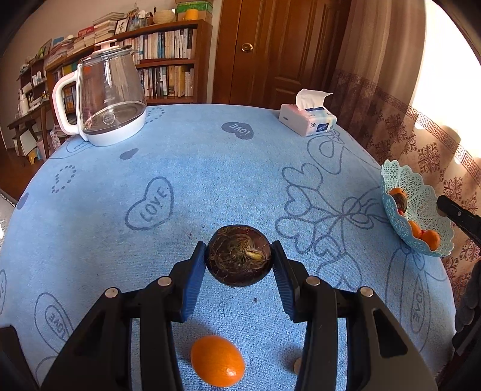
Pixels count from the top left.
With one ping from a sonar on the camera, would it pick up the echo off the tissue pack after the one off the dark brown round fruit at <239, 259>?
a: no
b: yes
b
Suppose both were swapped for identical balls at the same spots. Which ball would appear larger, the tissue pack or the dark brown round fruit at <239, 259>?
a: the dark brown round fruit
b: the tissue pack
a
